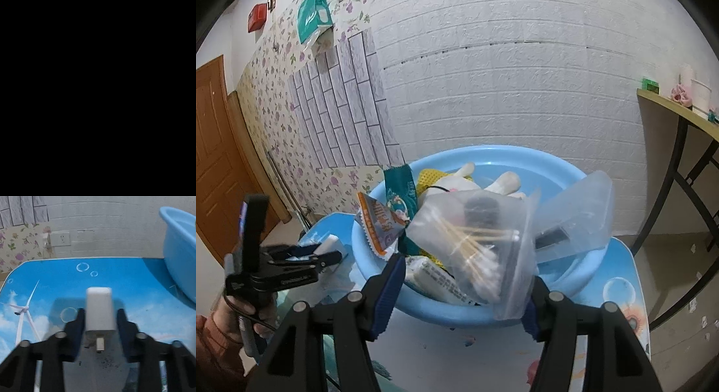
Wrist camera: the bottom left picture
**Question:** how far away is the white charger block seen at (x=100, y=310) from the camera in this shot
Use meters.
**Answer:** 0.103 m.

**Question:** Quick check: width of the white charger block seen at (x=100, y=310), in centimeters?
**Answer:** 2.6 cm.

